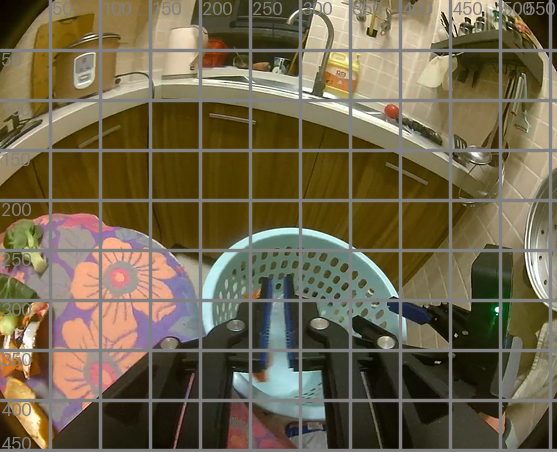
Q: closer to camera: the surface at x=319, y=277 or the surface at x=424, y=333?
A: surface at x=319, y=277
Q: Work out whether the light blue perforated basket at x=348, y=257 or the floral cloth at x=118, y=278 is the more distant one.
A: light blue perforated basket
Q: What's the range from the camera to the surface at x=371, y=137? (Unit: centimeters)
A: 45.5
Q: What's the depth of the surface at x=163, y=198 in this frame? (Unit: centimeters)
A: 74.5
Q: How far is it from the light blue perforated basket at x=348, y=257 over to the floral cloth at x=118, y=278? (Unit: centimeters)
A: 31.8
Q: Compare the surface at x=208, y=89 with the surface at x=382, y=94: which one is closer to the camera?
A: surface at x=208, y=89
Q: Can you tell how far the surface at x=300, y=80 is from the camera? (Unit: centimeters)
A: 85.3
